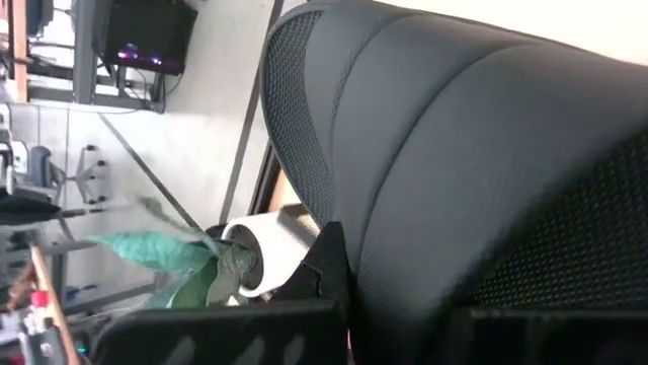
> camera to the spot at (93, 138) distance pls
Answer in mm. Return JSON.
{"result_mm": 3511}
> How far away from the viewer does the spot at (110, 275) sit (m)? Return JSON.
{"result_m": 3.380}
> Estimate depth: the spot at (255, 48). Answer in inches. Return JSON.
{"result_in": 69.7}
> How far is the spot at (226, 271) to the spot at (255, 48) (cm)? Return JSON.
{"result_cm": 168.1}
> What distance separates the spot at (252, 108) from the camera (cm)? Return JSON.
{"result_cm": 181.4}
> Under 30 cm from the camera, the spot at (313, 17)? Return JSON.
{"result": true}
